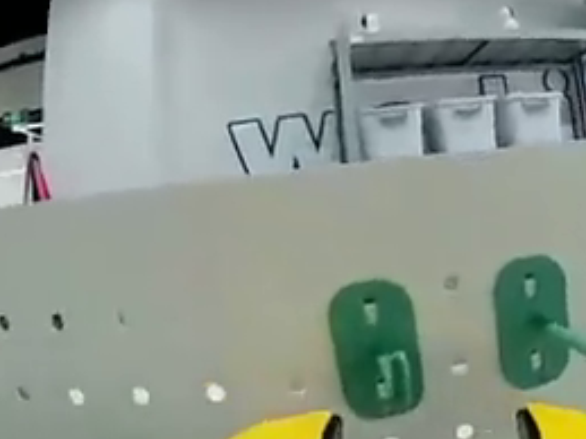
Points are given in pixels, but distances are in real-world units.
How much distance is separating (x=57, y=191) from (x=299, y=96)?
1436mm

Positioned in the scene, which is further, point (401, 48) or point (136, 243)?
point (401, 48)

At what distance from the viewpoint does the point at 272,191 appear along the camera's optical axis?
139mm

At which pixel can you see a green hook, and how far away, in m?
(376, 347), 0.139 m

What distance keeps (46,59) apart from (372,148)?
6.295ft

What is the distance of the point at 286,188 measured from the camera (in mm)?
139

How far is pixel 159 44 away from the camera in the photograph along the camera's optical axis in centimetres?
243.5

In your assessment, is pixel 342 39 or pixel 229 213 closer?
pixel 229 213

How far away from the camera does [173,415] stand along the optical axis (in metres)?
0.14

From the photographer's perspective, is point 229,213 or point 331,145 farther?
point 331,145

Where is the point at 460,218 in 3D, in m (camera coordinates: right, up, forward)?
(0.049, 0.000, 0.136)

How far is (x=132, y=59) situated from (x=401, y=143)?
1.48 metres

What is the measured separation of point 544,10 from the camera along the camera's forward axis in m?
2.49

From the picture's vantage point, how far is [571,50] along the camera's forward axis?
7.229 feet

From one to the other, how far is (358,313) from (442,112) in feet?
6.53

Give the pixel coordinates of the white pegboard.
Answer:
[23,338]

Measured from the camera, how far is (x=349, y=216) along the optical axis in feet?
0.45

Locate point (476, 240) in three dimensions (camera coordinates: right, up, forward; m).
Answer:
(0.055, -0.007, 0.136)

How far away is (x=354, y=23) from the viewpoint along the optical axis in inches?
77.13
